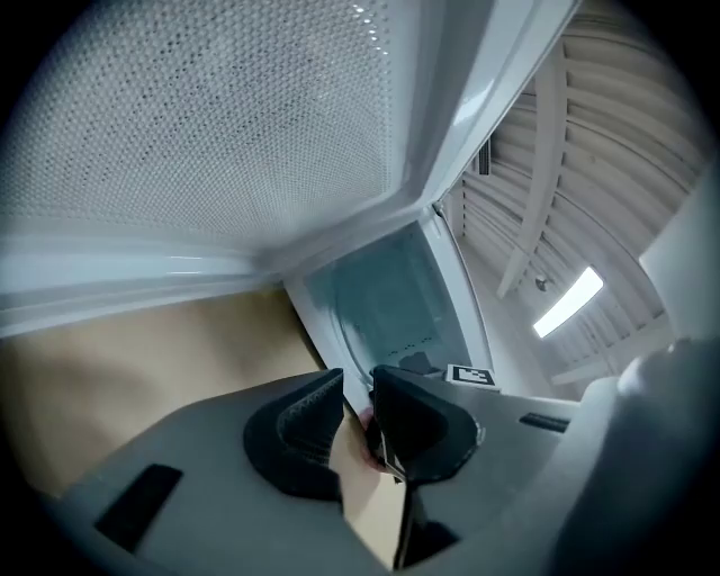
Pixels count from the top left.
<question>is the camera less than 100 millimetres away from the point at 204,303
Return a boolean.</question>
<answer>False</answer>
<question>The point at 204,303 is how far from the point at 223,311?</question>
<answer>Close to 23 millimetres.</answer>
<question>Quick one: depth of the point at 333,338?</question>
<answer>Roughly 265 millimetres.</answer>
